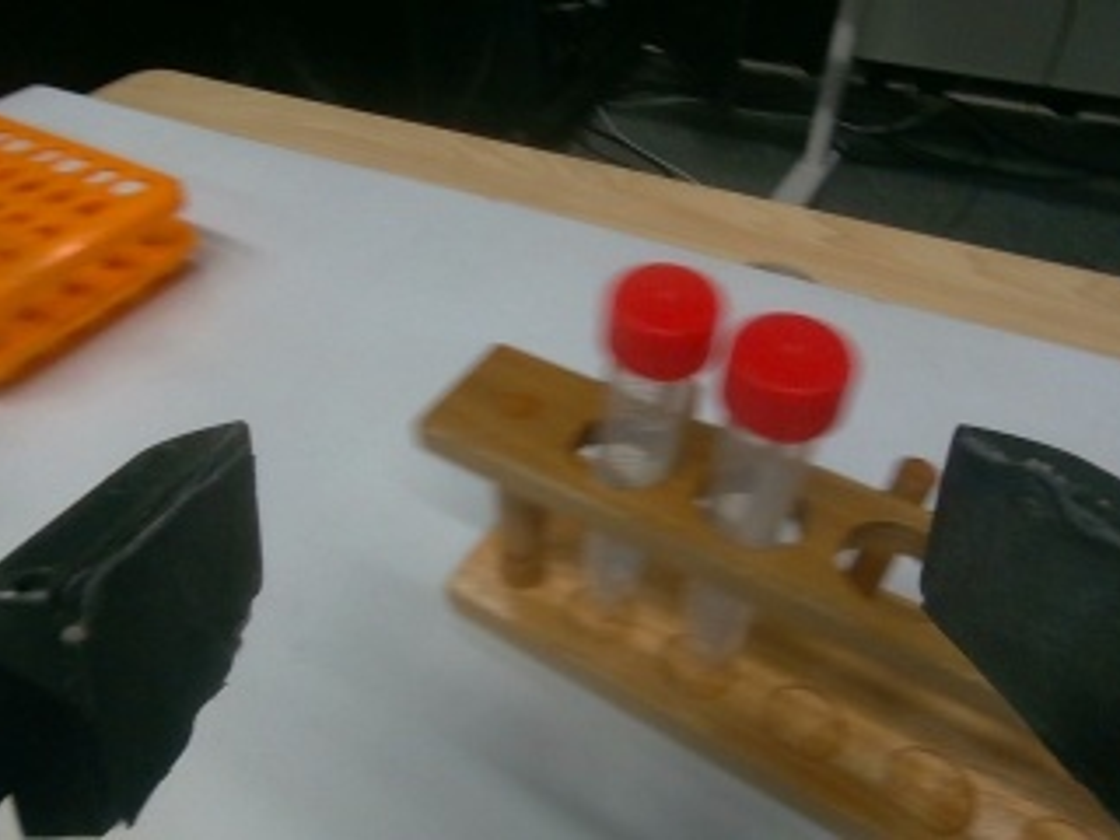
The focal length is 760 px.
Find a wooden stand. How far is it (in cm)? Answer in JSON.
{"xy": [852, 712], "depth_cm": 19.5}
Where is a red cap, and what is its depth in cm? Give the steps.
Pixel: (789, 365)
Edges: (766, 437), (806, 317)
Span in the image = √((806 - 766)² + (437 - 317)²) = 126 px
Actual span ≈ 2.1 cm
Depth = focal length × actual span / span in the image = 760 × 2.1 / 126 = 12.7 cm
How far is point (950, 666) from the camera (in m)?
0.130
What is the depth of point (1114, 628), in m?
0.064
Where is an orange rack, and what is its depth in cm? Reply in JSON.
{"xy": [54, 236], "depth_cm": 32.5}
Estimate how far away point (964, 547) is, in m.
0.080
